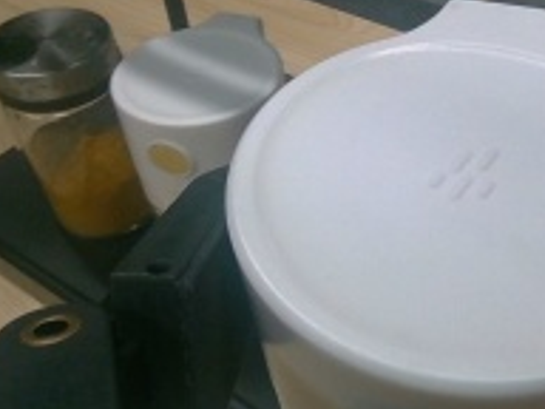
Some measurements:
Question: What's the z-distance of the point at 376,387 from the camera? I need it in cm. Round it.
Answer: 6 cm

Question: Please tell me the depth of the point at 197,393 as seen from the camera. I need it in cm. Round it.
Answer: 8 cm

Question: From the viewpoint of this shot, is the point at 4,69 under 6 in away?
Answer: no

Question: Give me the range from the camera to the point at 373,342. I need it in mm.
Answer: 62 mm

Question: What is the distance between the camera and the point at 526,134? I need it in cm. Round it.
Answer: 8 cm

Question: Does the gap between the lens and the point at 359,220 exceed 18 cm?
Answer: no

